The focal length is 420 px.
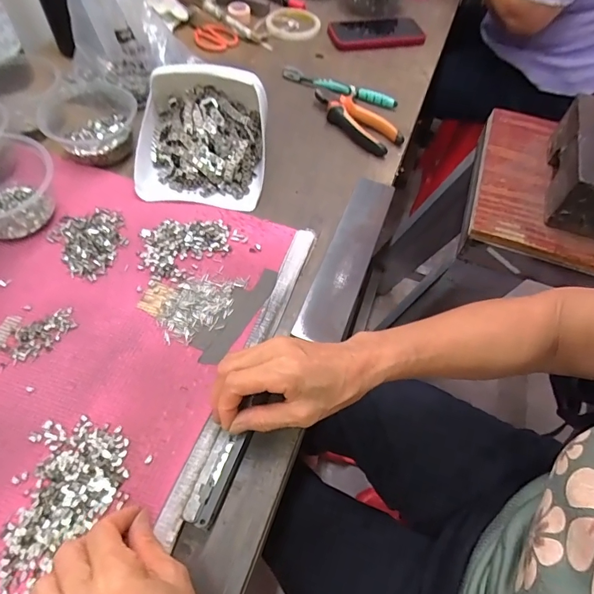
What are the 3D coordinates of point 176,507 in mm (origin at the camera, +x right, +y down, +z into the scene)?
(-94, 164, 327)

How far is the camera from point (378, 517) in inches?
21.12

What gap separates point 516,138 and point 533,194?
0.459 feet

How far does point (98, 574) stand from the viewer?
24.2 cm

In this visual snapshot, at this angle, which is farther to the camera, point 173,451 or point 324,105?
point 324,105

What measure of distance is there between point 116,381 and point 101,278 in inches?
4.65

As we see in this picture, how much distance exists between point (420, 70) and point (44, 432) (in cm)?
74.4

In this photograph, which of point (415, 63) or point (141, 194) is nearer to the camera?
point (141, 194)

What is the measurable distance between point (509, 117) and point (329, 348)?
606mm

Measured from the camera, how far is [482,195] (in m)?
0.603

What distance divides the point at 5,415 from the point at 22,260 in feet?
0.547

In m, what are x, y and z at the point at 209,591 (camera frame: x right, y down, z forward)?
(-0.064, 0.217, 0.309)

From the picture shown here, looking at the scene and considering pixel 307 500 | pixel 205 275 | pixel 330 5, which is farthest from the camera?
pixel 330 5

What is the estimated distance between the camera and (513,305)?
15.35 inches

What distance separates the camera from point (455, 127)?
132.2cm

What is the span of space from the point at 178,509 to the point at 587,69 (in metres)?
1.222

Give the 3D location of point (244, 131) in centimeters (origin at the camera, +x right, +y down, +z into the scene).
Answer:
(-6.8, -21.3, 54.1)

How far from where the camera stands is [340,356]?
33.5 cm

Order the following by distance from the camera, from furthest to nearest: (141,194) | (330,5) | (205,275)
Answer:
(330,5)
(141,194)
(205,275)

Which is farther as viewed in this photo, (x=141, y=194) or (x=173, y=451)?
(x=141, y=194)

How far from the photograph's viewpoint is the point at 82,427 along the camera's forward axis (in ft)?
1.159

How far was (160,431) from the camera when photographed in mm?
357

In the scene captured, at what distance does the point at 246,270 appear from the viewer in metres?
0.449
